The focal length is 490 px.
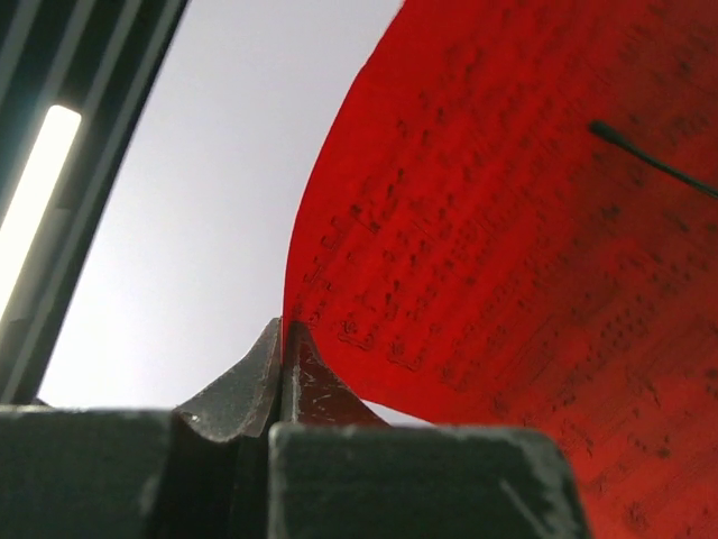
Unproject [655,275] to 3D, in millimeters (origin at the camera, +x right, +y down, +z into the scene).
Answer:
(122, 3, 212)

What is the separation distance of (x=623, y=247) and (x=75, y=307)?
75.4 cm

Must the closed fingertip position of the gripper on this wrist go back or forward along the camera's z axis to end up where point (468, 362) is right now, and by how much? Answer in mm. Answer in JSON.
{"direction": "forward", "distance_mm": 57}

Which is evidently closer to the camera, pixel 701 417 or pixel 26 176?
pixel 701 417

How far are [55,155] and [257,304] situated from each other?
117.2 centimetres

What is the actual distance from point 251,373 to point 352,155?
0.262 ft

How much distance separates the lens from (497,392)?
0.707 ft

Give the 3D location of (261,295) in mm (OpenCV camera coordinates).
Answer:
(-116, 31, 568)

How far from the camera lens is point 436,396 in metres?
0.20

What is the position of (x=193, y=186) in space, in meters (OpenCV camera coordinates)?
(-0.217, -0.108, 0.615)

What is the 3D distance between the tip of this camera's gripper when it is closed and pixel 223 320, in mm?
471

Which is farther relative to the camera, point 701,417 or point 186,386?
point 186,386

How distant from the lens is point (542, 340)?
0.719 ft

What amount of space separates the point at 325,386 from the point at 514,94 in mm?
134

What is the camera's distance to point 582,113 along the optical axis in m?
0.19

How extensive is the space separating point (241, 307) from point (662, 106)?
0.48 meters

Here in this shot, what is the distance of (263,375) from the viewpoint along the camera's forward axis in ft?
0.32

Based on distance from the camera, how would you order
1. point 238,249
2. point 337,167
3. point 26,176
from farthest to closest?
point 26,176, point 238,249, point 337,167

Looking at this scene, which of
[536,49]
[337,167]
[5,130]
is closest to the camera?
[337,167]

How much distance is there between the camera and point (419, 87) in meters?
0.15

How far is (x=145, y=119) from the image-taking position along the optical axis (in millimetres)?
663

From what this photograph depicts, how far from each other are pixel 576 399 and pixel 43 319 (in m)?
1.83

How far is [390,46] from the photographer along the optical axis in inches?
5.66

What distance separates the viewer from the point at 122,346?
67.2 cm

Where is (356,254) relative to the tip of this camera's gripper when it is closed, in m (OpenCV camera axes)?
(0.020, -0.023, 0.015)

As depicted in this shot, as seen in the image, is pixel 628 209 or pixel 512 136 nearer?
pixel 512 136

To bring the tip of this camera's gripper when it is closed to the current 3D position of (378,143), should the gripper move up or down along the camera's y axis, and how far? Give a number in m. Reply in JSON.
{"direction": "up", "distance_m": 0.058}
